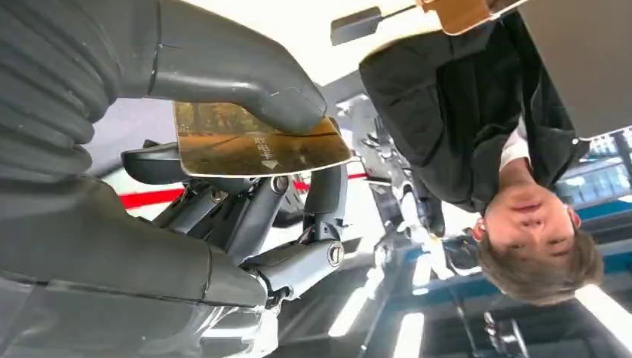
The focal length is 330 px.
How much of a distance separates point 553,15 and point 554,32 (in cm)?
1.9

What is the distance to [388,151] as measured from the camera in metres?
2.144

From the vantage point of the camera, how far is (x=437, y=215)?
202.5 centimetres

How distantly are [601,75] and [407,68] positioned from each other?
309mm

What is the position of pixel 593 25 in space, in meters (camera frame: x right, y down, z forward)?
(0.279, -0.155, 0.327)

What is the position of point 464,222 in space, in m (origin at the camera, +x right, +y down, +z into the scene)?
(0.919, 0.272, 2.018)

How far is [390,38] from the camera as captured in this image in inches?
22.37

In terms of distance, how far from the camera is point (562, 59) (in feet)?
1.090

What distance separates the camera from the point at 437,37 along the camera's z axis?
1.884 ft

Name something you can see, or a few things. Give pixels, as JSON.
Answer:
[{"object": "golden-brown card", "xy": [259, 145]}]

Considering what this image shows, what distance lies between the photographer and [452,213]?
2.014 m

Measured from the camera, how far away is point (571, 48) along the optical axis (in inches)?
13.03

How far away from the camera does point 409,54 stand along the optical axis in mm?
581
